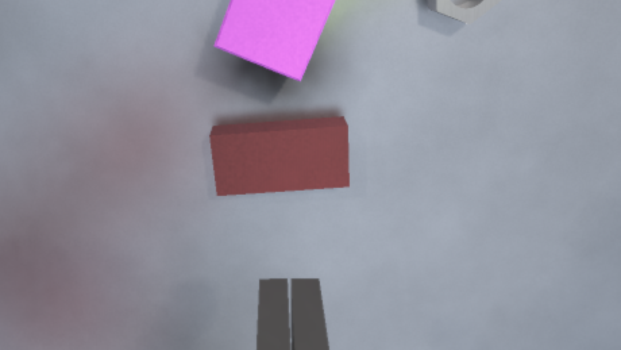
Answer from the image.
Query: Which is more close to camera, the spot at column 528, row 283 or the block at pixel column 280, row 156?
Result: block at pixel column 280, row 156
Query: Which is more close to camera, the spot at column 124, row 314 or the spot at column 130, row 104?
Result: spot at column 130, row 104
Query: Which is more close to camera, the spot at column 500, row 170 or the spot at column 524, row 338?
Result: spot at column 500, row 170
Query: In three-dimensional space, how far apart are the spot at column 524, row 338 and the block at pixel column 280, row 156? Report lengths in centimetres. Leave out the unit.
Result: 17.5
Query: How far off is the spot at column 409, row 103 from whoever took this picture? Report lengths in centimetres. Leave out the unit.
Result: 23.8
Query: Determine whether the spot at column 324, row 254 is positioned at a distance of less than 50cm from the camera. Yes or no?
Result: Yes
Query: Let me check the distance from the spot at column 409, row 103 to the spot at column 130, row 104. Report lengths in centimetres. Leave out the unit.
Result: 12.6
